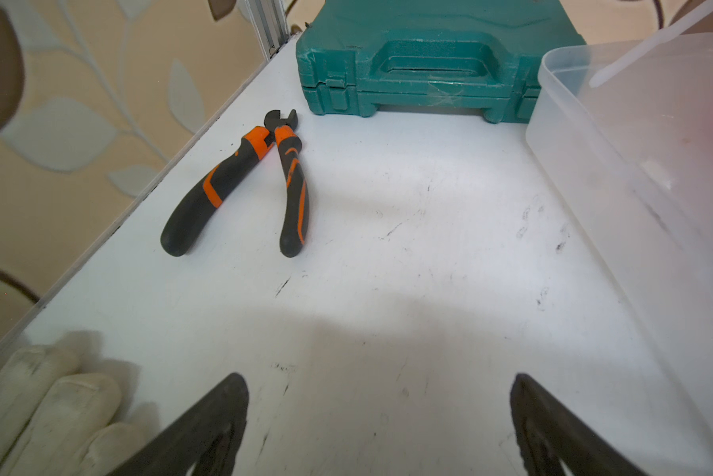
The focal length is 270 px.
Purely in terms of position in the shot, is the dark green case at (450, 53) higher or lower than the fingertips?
higher
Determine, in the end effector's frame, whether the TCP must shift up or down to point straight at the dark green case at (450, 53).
up
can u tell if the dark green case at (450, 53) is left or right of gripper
right
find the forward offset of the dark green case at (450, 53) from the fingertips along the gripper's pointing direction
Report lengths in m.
0.219
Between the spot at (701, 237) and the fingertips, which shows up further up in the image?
the spot at (701, 237)
